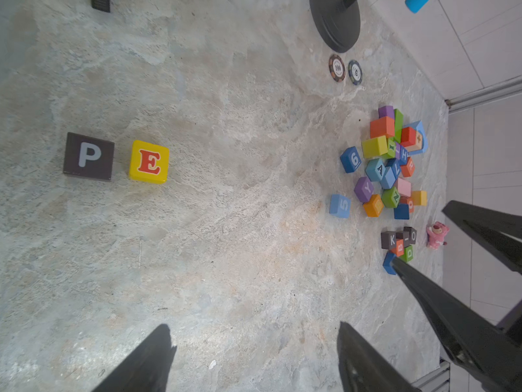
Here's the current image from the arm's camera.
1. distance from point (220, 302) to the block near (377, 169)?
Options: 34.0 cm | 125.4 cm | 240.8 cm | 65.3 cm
34.0 cm
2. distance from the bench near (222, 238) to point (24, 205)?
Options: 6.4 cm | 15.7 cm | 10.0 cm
15.7 cm
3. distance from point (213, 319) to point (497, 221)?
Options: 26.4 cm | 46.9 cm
26.4 cm
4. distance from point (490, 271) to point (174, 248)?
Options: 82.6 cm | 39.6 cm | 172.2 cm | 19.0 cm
82.6 cm
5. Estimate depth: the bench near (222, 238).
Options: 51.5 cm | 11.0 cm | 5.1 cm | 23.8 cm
23.8 cm
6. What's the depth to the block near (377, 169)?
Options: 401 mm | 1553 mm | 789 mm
401 mm
